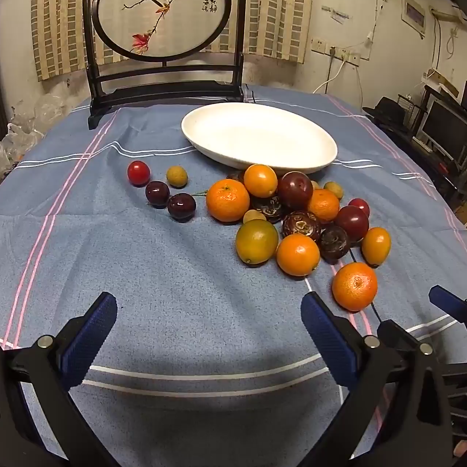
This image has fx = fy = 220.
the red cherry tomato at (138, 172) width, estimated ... 0.029 m
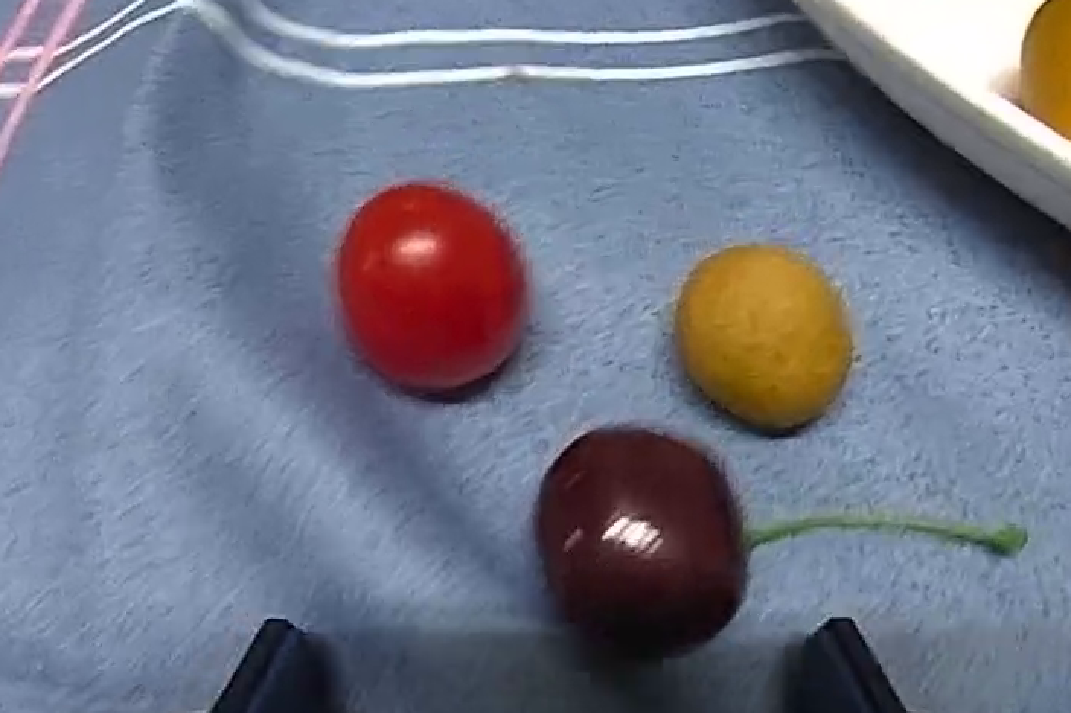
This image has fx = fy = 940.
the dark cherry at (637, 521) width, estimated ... 0.024 m
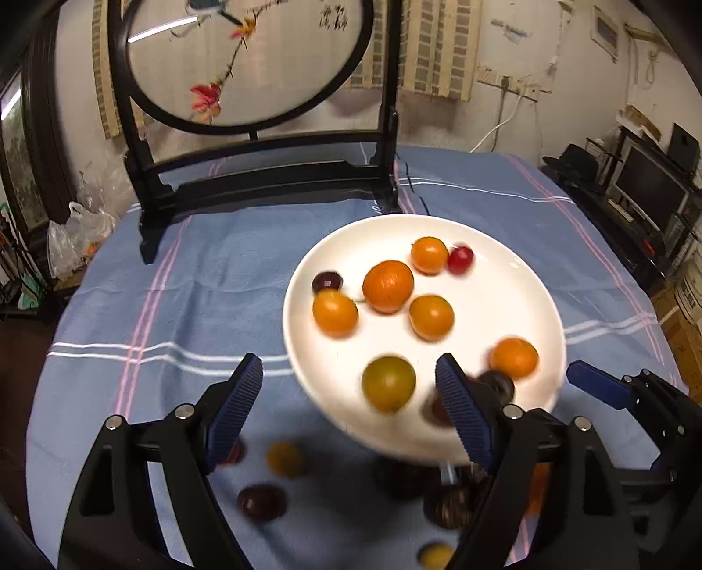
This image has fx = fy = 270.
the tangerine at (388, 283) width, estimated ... 0.039 m
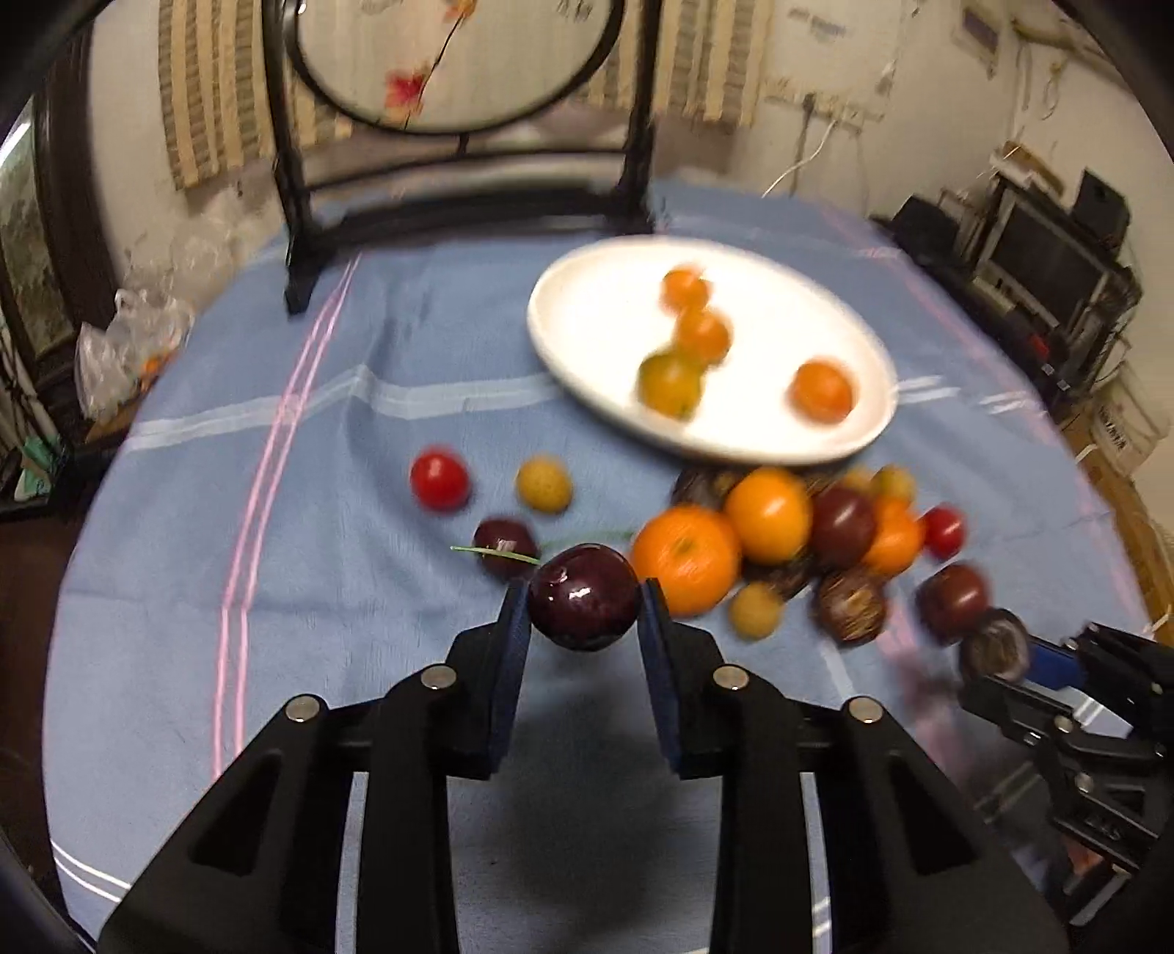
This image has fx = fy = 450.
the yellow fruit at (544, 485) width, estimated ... 0.027 m
